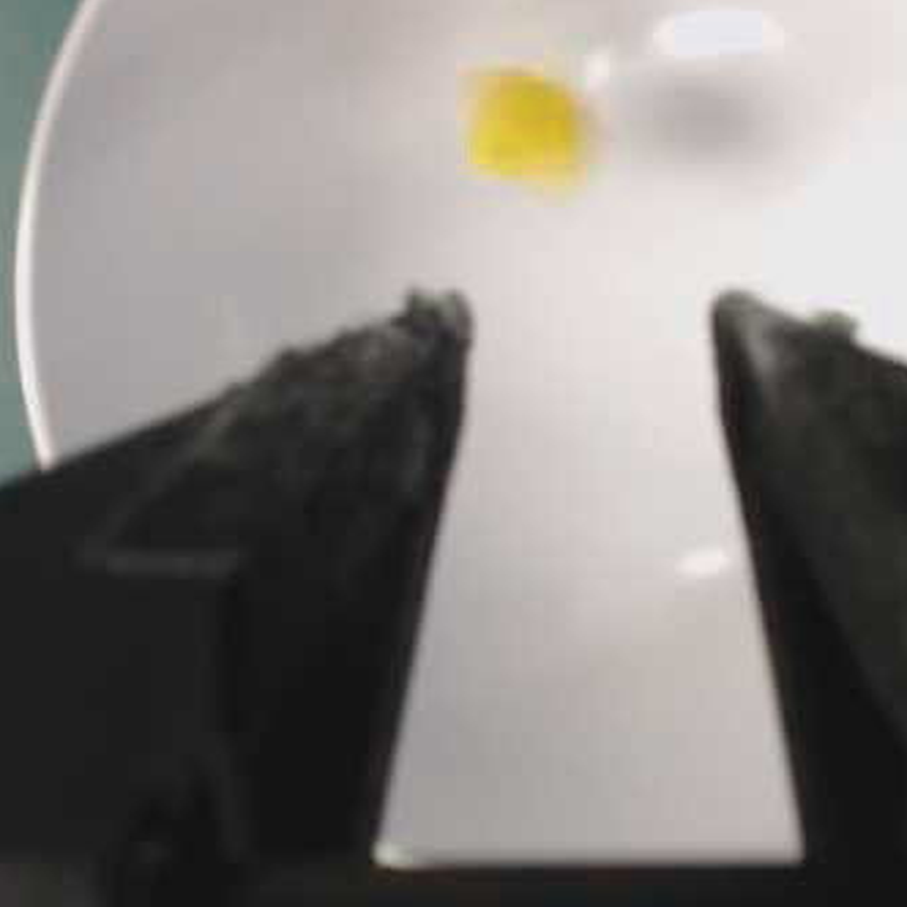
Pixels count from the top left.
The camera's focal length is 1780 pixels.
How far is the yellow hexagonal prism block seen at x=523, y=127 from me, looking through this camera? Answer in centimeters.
Roughly 26.6 cm from the viewpoint.

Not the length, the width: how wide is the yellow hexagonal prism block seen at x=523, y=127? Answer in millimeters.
About 18 mm.

